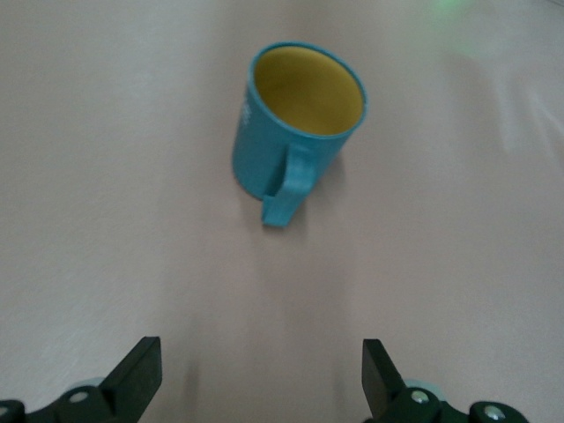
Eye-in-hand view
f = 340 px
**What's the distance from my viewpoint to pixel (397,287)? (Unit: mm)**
approx. 281 mm

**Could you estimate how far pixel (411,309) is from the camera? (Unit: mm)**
approx. 276 mm

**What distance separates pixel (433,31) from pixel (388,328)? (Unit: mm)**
approx. 438 mm

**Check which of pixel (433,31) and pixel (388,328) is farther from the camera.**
pixel (433,31)

